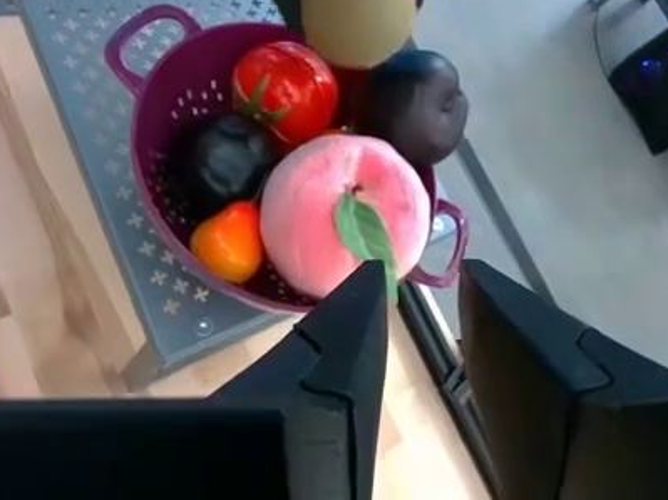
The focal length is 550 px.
Q: Robot self-check: advance 37 centimetres in gripper direction; still short of the purple perforated bowl at (178, 119)? (Y/N)
A: N
Q: In which lateral direction, left or right, does the purple perforated bowl at (178, 119) sit relative to the gripper? Tell me briefly.
A: Confirmed: left.
